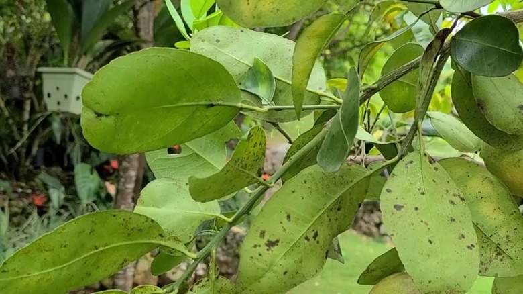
camera depth of the green leaf at (159, 108): 53.6cm.
distance between the green leaf at (159, 108) and the green stem at (247, 210): 10.4cm.
distance from the surface at (235, 64) to the surface at (162, 139): 16.5cm.
camera range to the surface at (501, 200): 58.2cm.
depth reading for the green stem at (247, 210): 59.0cm.
nearer the camera, the surface at (235, 64) or the surface at (162, 139): The surface at (162, 139).
camera-to-surface at (300, 238) distance: 54.9cm.
the surface at (501, 200)–the surface at (300, 238) distance: 14.7cm.
